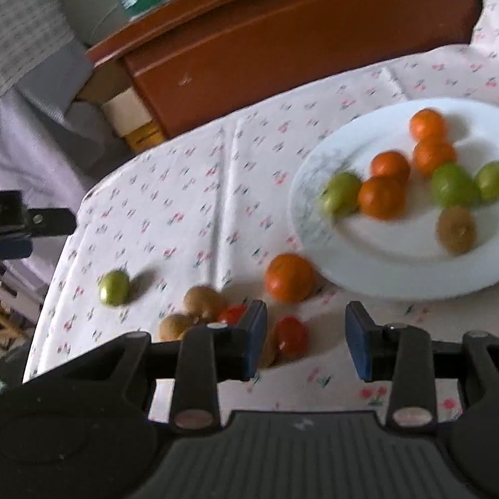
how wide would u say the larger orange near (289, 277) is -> 33 mm
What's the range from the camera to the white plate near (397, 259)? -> 225 mm
